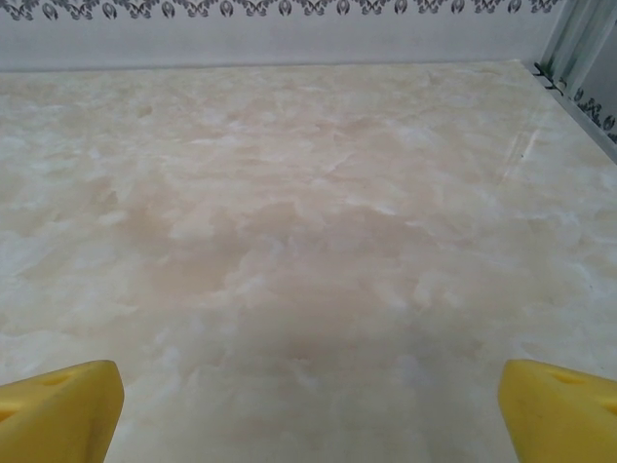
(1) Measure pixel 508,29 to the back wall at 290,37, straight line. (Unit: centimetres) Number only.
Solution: 23.7
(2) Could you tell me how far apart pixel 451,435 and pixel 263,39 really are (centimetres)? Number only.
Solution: 40.4
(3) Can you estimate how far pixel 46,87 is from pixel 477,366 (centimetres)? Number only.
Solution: 43.1
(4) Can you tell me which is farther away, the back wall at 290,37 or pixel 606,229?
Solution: back wall at 290,37
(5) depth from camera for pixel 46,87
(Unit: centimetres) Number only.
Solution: 36.6
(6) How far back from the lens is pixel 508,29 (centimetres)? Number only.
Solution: 41.5
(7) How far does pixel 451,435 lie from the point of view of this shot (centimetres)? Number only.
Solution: 15.9
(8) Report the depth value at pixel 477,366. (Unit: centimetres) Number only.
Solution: 17.9
